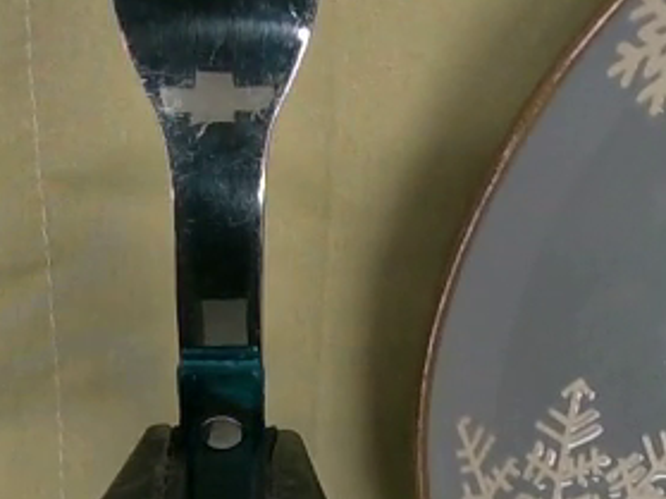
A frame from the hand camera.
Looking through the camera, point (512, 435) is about 171 millimeters away.
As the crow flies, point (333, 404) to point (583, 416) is 47 millimeters.
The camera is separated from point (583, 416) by 174 millimeters.
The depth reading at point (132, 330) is 172 millimeters.
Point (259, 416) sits 131 millimeters from the camera.
